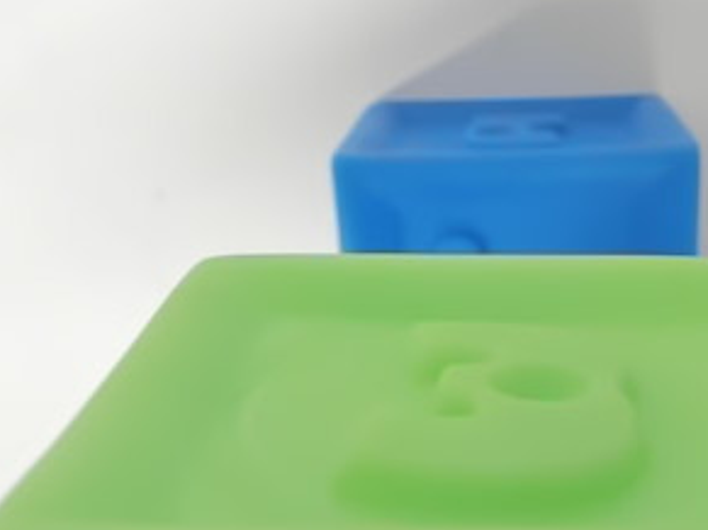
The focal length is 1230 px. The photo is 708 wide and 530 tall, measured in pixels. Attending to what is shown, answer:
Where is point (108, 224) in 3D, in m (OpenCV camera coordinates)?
(-0.045, -0.007, 0.239)

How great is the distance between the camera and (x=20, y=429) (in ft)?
0.830

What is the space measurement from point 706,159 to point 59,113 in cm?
11.8

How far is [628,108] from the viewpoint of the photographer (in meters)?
0.213

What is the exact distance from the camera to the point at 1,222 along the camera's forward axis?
24.2cm

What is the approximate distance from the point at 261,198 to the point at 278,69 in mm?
24

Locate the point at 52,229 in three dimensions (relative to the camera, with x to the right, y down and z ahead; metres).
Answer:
(-0.056, -0.006, 0.241)

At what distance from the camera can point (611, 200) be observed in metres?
0.174

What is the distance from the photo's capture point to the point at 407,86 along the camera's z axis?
224mm

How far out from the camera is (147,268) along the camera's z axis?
0.789 feet

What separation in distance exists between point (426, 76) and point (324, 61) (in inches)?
0.72

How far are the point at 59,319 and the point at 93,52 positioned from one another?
52 mm

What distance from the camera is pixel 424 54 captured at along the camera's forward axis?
8.75 inches

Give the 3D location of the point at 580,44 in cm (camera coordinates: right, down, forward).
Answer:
(4.0, -3.9, 21.8)

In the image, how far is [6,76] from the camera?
0.234 metres

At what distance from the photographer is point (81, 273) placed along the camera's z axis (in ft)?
0.795
